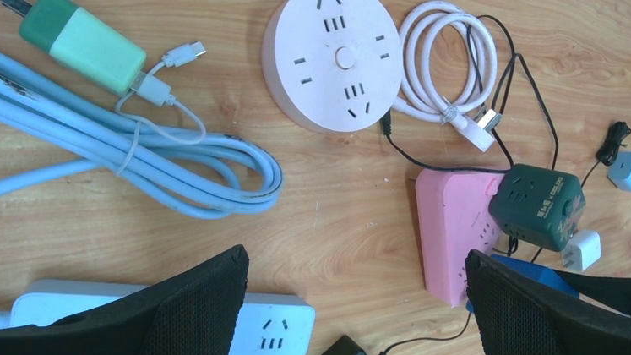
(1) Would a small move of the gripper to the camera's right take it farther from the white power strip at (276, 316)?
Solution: yes
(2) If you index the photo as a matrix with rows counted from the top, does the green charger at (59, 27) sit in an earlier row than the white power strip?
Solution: yes
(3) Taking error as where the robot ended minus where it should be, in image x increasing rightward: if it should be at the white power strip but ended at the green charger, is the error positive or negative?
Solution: negative
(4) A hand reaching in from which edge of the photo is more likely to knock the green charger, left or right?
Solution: left
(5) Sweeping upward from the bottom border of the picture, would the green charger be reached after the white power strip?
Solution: yes
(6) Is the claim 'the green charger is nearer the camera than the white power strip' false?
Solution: no
